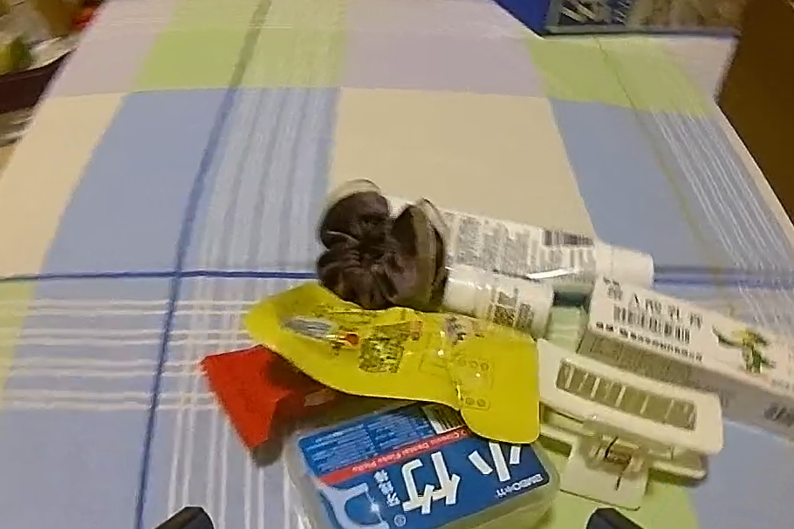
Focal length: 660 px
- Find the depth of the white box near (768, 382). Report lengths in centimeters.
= 26.0
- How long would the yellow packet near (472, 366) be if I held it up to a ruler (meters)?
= 0.108
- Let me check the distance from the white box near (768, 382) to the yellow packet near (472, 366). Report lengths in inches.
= 5.5
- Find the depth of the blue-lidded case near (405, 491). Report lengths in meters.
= 0.208
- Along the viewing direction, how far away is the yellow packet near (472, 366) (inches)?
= 9.4
